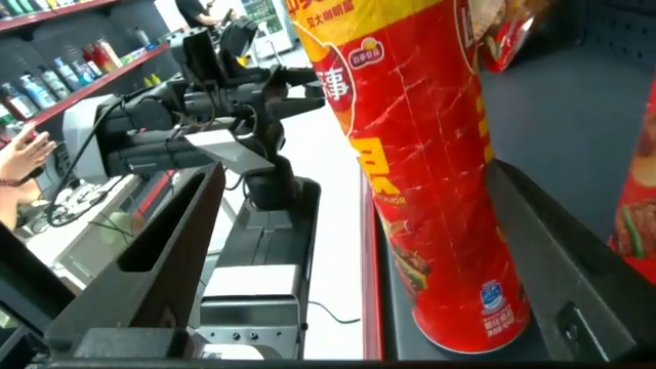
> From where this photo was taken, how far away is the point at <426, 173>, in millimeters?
130 millimeters
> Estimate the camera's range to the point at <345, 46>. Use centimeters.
11.0 centimeters
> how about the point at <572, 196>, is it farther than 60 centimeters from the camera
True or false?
false
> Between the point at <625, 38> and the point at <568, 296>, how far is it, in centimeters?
43.0 centimeters
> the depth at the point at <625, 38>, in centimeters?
36.0 centimeters
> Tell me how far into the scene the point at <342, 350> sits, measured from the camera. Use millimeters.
1203 millimeters
